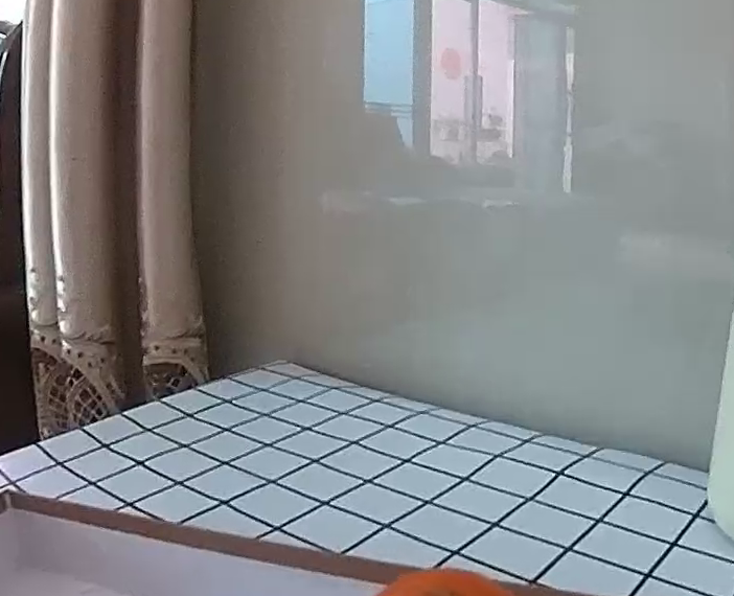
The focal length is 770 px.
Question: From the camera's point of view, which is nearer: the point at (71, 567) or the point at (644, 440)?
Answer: The point at (71, 567).

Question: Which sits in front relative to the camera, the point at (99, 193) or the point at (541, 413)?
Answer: The point at (541, 413).

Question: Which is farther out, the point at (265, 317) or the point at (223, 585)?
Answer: The point at (265, 317).

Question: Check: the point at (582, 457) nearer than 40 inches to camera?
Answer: Yes.

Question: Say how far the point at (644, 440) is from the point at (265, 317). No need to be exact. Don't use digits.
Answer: Sixteen inches.

